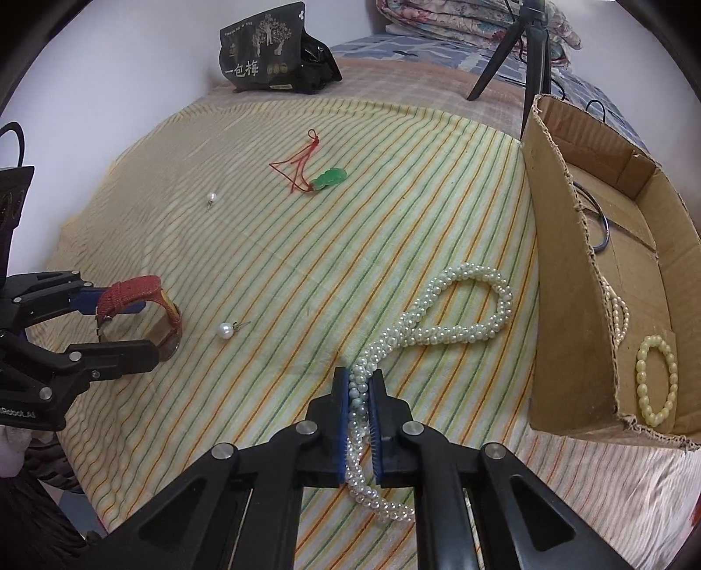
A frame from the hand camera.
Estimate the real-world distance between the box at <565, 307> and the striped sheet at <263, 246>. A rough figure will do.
17cm.
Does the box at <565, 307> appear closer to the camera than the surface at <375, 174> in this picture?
Yes.
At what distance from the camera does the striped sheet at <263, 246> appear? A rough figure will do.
16cm.
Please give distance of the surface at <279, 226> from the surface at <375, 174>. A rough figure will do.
8cm.
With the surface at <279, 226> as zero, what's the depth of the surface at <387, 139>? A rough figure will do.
3cm.
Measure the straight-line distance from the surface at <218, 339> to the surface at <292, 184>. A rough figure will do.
12cm.
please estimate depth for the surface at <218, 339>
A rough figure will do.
14cm.
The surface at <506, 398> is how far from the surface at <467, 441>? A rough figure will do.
3cm.
